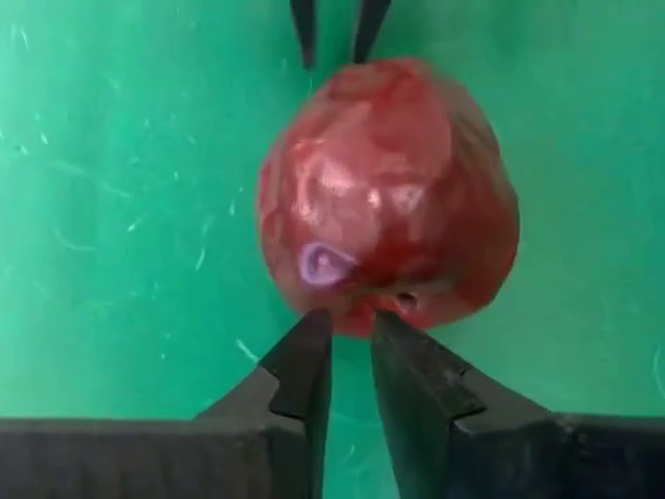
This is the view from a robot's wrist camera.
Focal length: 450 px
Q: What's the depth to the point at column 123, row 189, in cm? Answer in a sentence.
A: Looking through the camera, the point at column 123, row 189 is about 18.3 cm away.
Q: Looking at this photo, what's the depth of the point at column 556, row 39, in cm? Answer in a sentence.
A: The range from the camera to the point at column 556, row 39 is 18.7 cm.
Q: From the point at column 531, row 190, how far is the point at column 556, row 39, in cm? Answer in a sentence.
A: In the real scene, the point at column 531, row 190 and the point at column 556, row 39 are separated by 6.6 cm, point to point.
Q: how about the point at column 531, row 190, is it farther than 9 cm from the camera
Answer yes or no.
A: Yes.
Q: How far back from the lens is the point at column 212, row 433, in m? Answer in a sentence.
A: The distance from the camera to the point at column 212, row 433 is 0.034 m.
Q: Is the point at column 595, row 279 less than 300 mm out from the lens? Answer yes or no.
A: Yes.
